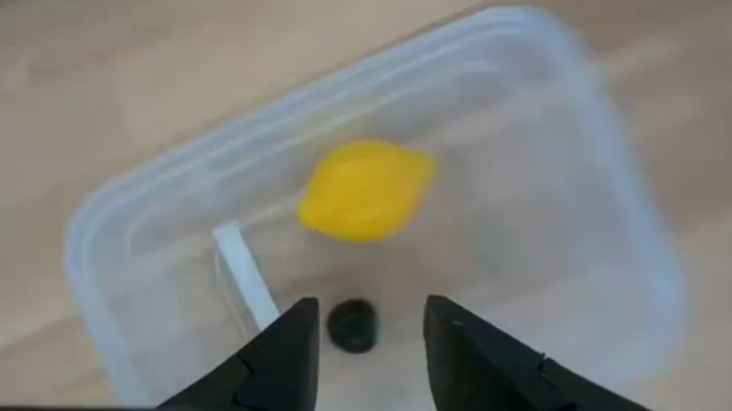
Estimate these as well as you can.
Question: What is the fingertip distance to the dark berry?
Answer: 0.112m

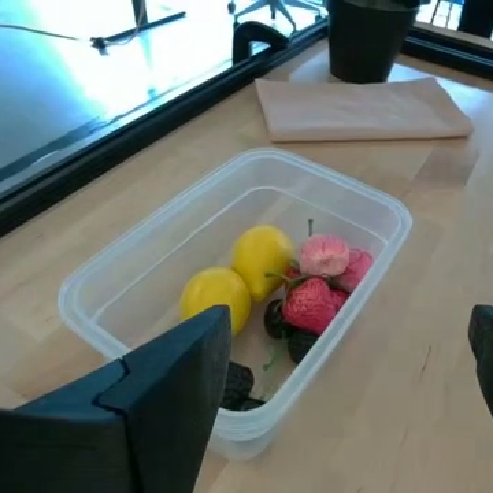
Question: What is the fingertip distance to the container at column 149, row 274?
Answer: 0.164m

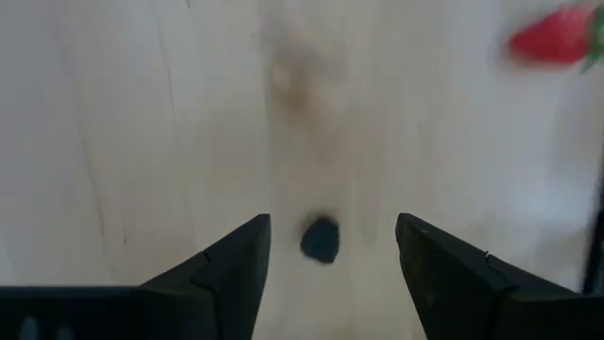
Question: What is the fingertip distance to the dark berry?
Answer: 0.075m

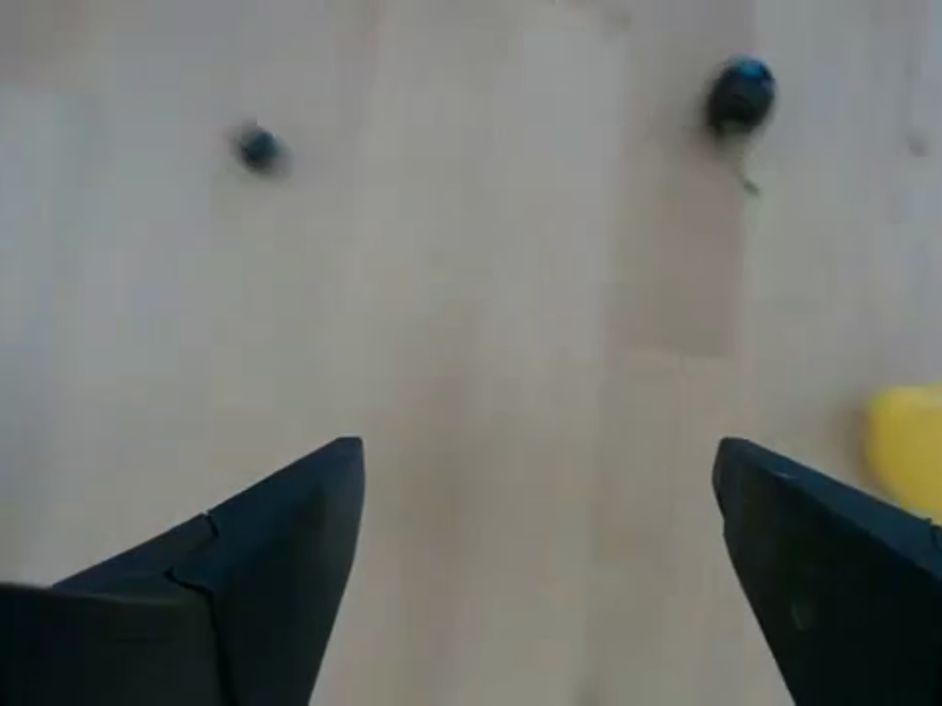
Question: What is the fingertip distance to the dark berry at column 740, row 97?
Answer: 0.175m

